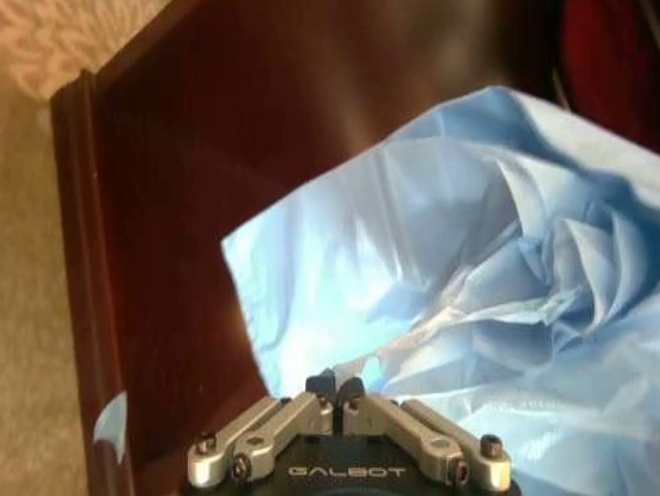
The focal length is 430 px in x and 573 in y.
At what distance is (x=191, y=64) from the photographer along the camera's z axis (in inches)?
21.12

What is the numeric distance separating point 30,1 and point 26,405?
432 millimetres

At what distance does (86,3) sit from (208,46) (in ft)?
1.040

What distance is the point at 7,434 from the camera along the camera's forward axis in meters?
0.429

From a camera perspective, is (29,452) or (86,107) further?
(86,107)

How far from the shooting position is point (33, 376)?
1.529 ft

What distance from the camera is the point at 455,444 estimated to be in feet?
0.456

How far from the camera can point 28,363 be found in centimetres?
46.5

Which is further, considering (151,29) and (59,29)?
(59,29)

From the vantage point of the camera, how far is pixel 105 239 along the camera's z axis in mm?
514

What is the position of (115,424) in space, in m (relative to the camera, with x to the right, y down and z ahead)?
(-0.251, 0.155, 0.484)

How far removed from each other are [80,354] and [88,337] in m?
0.020

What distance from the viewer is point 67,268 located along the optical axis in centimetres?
53.1

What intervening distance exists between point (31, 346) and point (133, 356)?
0.112 metres

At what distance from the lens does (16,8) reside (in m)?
0.567

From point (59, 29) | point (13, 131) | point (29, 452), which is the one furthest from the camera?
point (59, 29)

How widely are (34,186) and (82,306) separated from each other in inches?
5.25

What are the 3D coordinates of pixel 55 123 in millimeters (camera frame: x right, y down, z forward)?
(-377, -128, 563)

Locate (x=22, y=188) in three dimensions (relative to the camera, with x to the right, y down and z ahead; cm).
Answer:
(-38.4, -5.6, 51.0)

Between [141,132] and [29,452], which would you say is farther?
[141,132]

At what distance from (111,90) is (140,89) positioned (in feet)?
0.124

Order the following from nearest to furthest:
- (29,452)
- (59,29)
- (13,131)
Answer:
(29,452)
(13,131)
(59,29)

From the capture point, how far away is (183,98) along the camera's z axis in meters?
0.551
